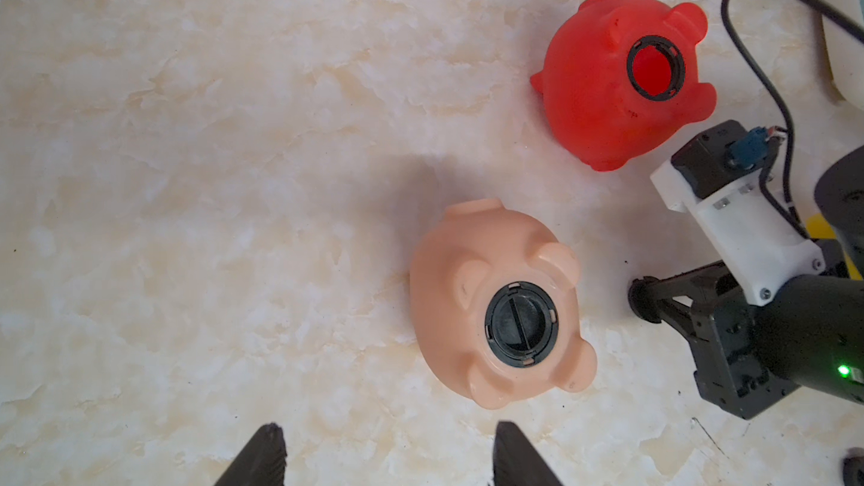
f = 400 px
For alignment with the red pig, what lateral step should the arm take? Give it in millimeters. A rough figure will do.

160 millimetres to the right

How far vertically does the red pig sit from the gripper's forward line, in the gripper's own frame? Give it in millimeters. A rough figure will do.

40 millimetres up

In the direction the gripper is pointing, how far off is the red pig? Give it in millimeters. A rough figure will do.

220 millimetres

